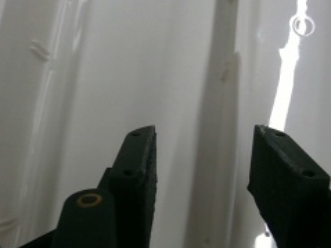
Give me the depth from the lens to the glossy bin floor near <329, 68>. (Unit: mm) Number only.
189
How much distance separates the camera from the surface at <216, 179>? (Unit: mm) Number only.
187
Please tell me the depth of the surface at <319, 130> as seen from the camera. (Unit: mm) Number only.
182
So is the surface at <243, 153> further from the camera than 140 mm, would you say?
Yes.
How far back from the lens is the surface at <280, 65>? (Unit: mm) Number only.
189
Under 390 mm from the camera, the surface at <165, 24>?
Yes.
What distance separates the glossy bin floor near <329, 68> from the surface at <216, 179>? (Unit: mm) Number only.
101
